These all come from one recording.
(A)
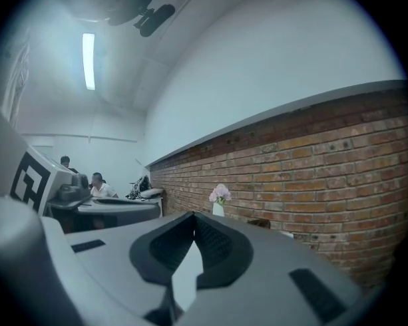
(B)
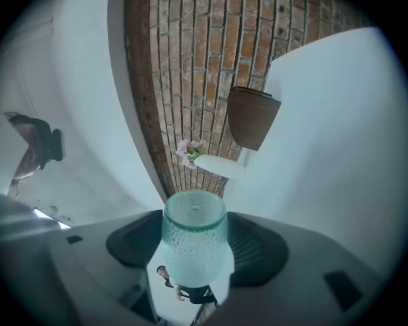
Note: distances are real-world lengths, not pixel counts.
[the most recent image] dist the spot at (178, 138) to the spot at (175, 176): 1.5 feet
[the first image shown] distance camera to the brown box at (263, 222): 1.4 feet
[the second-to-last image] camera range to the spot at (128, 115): 7.2 feet
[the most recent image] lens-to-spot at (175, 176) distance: 3.2 feet
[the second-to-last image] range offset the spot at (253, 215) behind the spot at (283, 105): 0.7 feet
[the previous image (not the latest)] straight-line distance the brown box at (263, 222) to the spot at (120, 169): 9.0 feet
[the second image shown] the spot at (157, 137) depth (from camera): 2.3 feet
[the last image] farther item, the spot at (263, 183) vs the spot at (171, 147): the spot at (171, 147)
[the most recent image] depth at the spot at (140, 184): 3.7 feet
